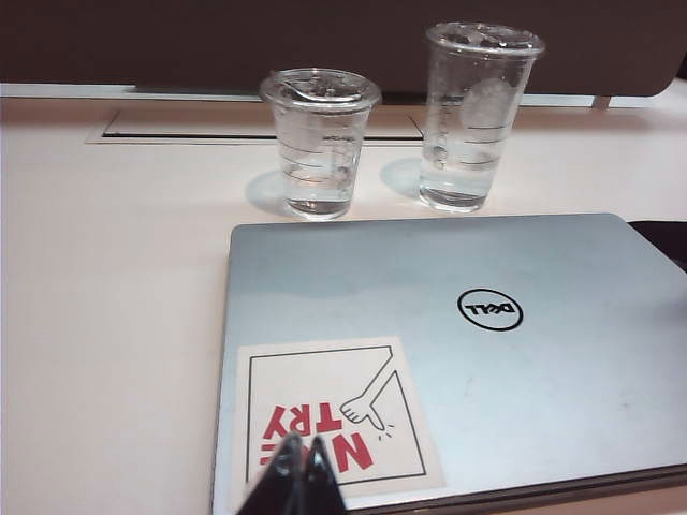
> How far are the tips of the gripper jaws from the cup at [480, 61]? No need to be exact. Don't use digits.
Three hundred fifty-four millimetres.
